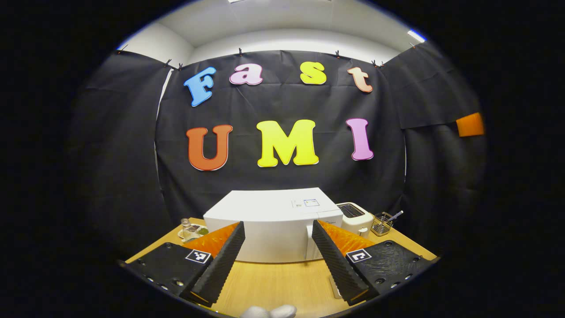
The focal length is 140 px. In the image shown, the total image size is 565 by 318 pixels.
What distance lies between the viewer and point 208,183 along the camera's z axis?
706 millimetres

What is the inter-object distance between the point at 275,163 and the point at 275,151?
0.232 feet

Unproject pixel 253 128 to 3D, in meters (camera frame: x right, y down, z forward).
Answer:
(-0.154, -0.205, 0.749)

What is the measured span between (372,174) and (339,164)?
258 millimetres

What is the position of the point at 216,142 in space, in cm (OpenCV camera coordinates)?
(-36.5, -12.0, 72.0)

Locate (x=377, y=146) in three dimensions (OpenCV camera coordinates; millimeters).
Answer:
(621, -111, 759)

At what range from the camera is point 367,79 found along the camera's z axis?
2.469 ft

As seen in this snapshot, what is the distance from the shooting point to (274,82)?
2.470 feet

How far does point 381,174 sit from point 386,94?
667 millimetres

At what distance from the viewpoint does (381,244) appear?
0.223ft

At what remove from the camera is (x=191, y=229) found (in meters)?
0.32

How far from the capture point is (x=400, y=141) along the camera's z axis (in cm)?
68.7

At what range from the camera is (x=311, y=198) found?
425 mm

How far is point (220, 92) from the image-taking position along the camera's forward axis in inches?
28.24

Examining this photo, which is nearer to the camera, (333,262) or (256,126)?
(333,262)

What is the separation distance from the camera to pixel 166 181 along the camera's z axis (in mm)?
663

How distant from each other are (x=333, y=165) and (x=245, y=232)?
61.6 centimetres

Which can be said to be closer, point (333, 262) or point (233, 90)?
point (333, 262)

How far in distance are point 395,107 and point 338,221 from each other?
977 mm

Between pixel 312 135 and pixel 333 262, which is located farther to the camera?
pixel 312 135

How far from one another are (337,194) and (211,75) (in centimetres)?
119.6
